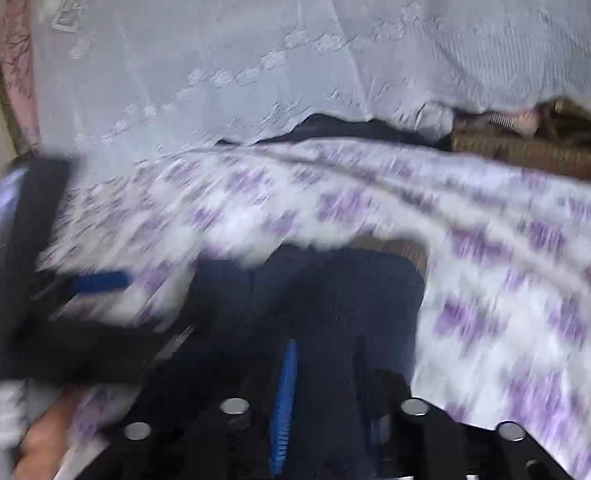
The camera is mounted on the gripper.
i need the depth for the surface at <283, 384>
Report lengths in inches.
3.3 inches
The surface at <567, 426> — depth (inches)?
4.8 inches
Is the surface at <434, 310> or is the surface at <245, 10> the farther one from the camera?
the surface at <245, 10>
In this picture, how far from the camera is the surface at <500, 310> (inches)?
8.5 inches
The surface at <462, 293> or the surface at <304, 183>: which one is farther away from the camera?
the surface at <304, 183>
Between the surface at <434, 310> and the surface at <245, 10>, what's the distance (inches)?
24.3 inches
